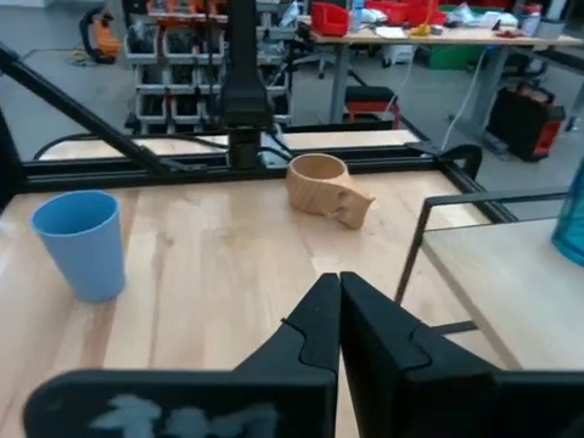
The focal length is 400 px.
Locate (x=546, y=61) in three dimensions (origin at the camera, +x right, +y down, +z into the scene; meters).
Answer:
(2.293, -1.417, 3.465)

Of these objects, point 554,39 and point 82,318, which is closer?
point 82,318

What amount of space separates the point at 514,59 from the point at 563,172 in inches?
63.52

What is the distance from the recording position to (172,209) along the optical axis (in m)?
0.594

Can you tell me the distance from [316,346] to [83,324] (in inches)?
16.84

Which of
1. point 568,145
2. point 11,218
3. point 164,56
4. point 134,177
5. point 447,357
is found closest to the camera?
point 447,357

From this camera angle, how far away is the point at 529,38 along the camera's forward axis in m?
2.379

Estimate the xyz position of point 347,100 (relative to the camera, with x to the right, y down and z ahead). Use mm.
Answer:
(380, -810, 2681)

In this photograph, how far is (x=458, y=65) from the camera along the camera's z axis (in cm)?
444.1

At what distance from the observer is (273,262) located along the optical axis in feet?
1.673

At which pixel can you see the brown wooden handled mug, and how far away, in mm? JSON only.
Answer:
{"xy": [327, 186], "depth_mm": 556}

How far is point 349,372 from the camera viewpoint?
90 mm

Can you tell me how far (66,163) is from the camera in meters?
0.656

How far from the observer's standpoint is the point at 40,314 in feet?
1.394

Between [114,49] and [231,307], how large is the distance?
4080mm

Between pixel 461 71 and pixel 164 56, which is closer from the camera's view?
pixel 164 56

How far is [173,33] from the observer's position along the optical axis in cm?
202.4

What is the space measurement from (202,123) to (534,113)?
7.182ft
